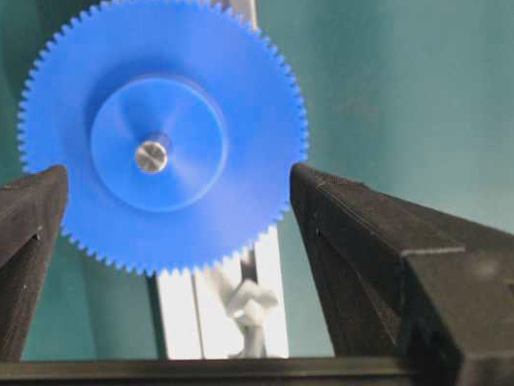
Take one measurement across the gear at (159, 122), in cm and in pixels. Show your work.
Physical size ≈ 11.9 cm
Opposite edges: (89, 9), (239, 250)
Size in pixels = √((239 − 89)² + (250 − 9)²) = 284 px
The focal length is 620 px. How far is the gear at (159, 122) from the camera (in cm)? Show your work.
Depth = focal length × physical size ÷ size in pixels = 620 × 11.9 ÷ 284 = 26.0 cm
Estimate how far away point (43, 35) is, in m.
0.31
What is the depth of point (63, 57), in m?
0.25
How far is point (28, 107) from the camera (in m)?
0.26
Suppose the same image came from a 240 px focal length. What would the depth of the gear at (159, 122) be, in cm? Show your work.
Depth = focal length × physical size ÷ size in pixels = 240 × 11.9 ÷ 284 = 10.1 cm
